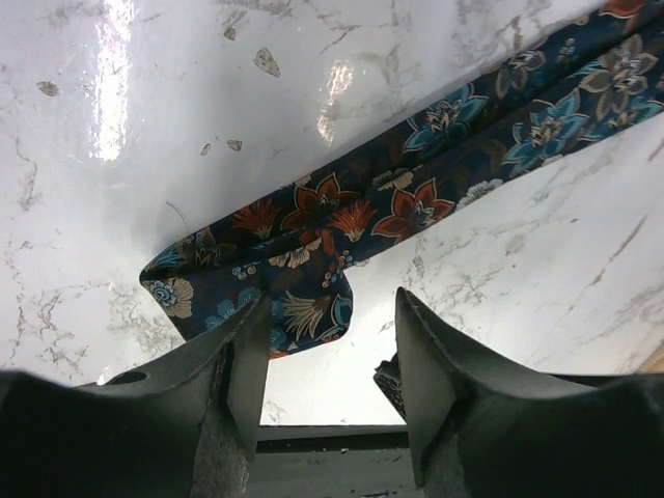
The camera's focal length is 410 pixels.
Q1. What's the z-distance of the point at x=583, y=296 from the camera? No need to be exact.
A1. Roughly 28 centimeters.

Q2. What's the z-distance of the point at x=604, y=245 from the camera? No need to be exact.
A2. Roughly 25 centimeters.

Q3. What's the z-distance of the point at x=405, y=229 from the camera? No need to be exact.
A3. Roughly 19 centimeters.

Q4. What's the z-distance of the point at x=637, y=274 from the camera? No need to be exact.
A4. Roughly 28 centimeters.

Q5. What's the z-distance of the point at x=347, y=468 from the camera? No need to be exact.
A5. Roughly 33 centimeters.

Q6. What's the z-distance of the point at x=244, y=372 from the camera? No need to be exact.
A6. Roughly 11 centimeters.

